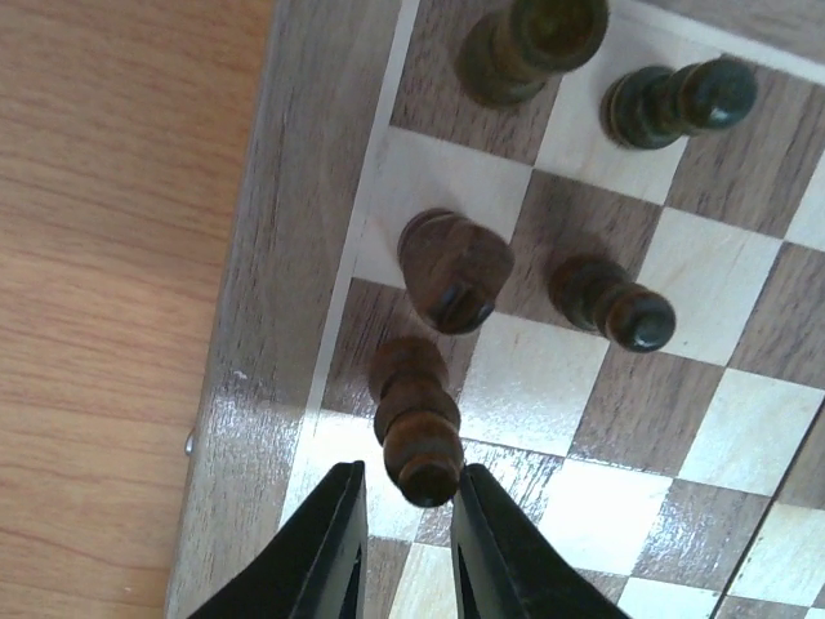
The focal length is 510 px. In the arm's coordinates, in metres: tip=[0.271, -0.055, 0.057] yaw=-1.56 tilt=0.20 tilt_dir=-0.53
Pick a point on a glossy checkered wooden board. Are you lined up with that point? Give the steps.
Glossy checkered wooden board: at (668, 467)
Going straight down, the gripper lands at: (402, 438)
Error right in the picture ≈ 0.066 m
Error up in the picture ≈ -0.012 m
Picture right, in the arm's axes = (cos(yaw), sin(yaw)) = (cos(-1.56), sin(-1.56)) = (0.011, -1.000)
Picture up, in the arm's axes = (-sin(yaw), cos(yaw)) = (1.000, 0.011)
Move = error right · picture right + error up · picture up = 0.066 · (0.011, -1.000) + (-0.012) · (1.000, 0.011) = (-0.011, -0.066) m
Target = tip + move = (0.271, -0.055) + (-0.011, -0.066) = (0.260, -0.121) m
Distance to move = √((-0.011)² + (-0.066)²) = 0.067 m
Lined up (within 0.02 m)? 0.067 ≥ 0.02, so no
